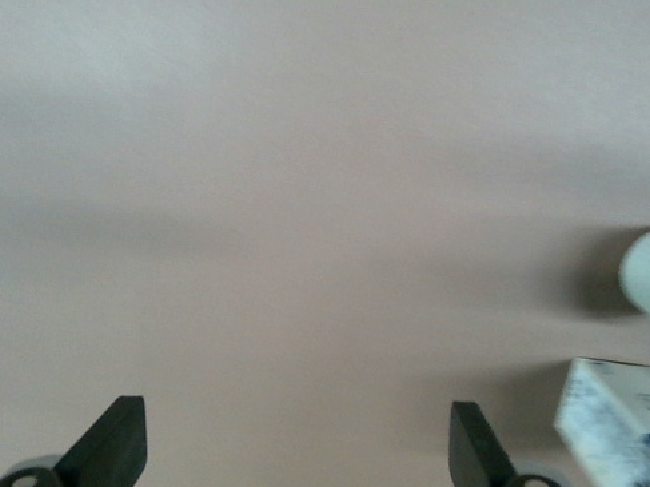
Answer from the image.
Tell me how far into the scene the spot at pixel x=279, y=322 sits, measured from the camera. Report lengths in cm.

Around 45.7 cm.

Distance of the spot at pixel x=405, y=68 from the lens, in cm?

Around 39.4 cm.

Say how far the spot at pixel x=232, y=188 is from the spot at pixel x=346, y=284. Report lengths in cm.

Around 12.5 cm.

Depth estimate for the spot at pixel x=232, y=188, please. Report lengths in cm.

Around 42.8 cm.

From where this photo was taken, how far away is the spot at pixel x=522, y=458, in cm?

Around 48.0 cm.

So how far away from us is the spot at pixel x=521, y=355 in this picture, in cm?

Around 45.2 cm.

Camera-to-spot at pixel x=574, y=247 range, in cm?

Around 42.4 cm.

